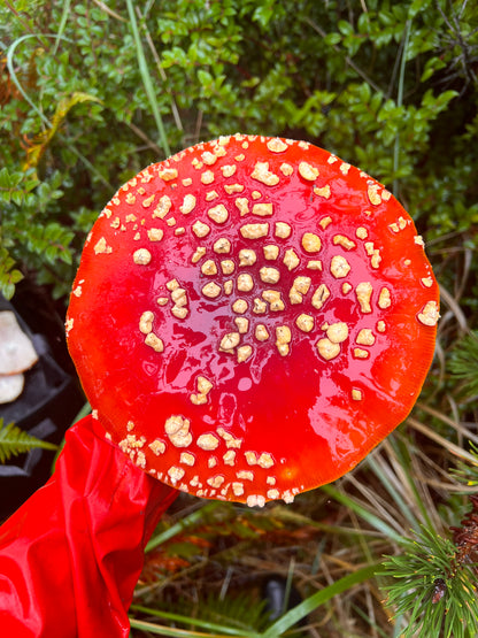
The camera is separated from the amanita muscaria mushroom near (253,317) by 383 millimeters.
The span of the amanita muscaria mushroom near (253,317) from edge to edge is 200 millimeters.
